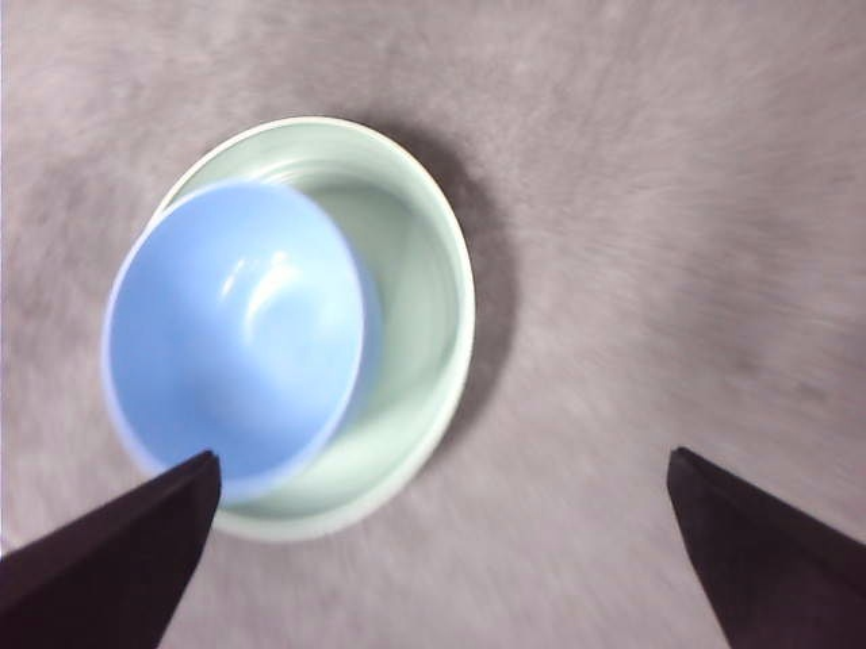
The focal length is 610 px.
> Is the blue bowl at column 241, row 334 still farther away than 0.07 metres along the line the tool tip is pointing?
yep
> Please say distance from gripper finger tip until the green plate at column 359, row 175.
roughly 0.216 metres
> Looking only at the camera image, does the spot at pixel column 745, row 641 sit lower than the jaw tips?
yep
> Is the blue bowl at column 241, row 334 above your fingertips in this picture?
yep
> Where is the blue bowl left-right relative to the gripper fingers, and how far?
left by 0.104 metres
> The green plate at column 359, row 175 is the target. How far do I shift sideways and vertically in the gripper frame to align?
left by 0.043 metres, up by 0.030 metres
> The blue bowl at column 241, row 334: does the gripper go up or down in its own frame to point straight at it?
down
